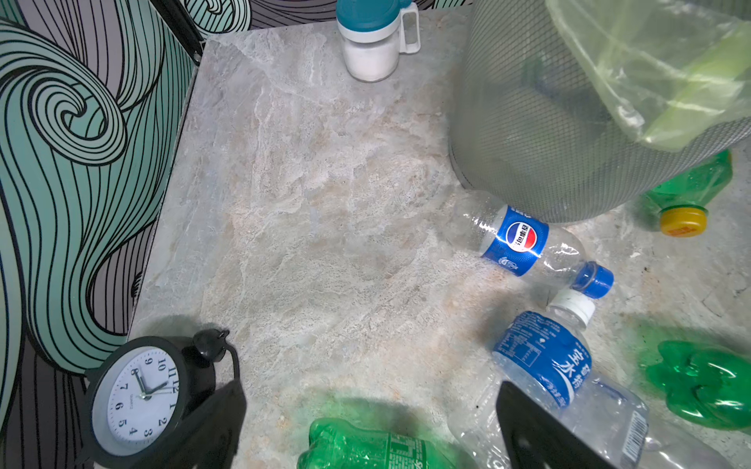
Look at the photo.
Compared to the black alarm clock, is the teal lid more to the left or to the right in this photo?
[A] right
[B] left
A
To drag the black alarm clock across to the blue-labelled bottle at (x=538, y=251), does it go up or down in the image?
[A] down
[B] up
B
In the photo, is the black alarm clock further right or further left than the blue-labelled bottle?
[A] right
[B] left
B
